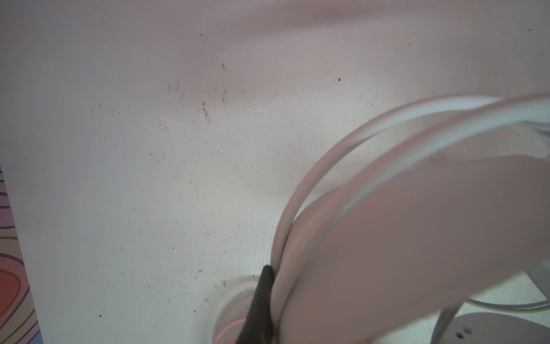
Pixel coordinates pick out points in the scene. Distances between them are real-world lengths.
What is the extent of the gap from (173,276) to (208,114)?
0.665 feet

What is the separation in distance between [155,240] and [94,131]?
0.496ft

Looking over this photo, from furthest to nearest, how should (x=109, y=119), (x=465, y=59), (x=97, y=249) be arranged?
(x=97, y=249), (x=109, y=119), (x=465, y=59)

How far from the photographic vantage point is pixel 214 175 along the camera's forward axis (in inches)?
9.13

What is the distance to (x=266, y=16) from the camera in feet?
0.676

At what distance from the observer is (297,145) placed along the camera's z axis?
21.7 centimetres

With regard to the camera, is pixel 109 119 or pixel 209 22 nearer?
pixel 209 22

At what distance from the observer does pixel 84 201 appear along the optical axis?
25.7 cm

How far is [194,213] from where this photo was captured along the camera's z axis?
0.789 feet

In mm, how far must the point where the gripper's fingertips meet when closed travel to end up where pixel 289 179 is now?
135

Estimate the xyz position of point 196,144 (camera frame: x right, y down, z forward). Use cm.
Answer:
(-9.5, -2.7, 23.0)

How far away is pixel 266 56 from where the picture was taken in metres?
0.210

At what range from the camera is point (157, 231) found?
0.818 feet

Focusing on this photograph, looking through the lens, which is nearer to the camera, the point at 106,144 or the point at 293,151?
the point at 293,151

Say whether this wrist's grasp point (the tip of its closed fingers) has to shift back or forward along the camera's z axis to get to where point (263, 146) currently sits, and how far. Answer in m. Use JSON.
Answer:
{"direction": "forward", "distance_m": 0.127}

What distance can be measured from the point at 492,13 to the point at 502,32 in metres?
0.020

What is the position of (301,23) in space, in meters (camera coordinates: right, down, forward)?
(0.027, -0.143, 0.203)

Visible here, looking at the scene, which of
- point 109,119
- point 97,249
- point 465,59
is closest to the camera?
point 465,59

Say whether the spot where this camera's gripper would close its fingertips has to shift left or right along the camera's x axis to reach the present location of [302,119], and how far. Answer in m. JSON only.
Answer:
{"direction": "right", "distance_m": 0.030}

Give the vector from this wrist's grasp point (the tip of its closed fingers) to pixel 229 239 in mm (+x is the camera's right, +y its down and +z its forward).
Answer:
(-57, 31, 145)

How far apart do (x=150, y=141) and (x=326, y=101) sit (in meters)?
0.214

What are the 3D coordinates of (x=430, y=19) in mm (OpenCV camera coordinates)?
(151, -138, 189)

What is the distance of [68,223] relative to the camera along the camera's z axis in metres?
0.264

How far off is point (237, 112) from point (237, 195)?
90mm

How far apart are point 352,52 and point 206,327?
0.361m

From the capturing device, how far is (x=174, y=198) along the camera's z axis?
241 mm
